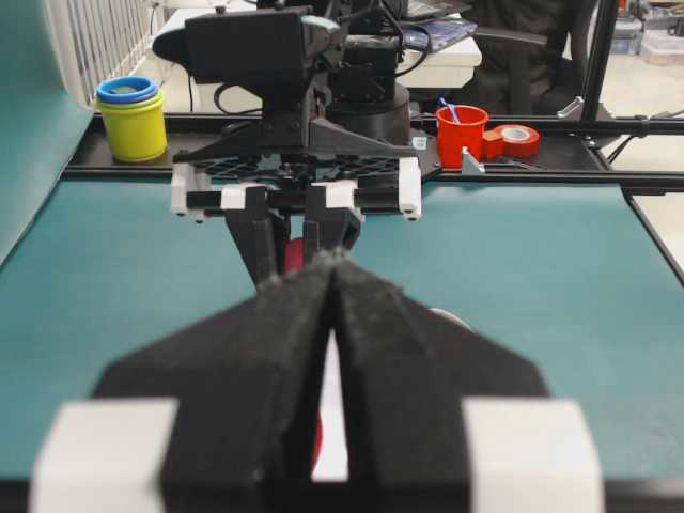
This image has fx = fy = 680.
[request] Distance between point (269, 157) and point (207, 181) please
Answer in cm.
[reply] 4.1 cm
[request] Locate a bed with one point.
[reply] I'd need a view that shows the bed, and this one doesn't.
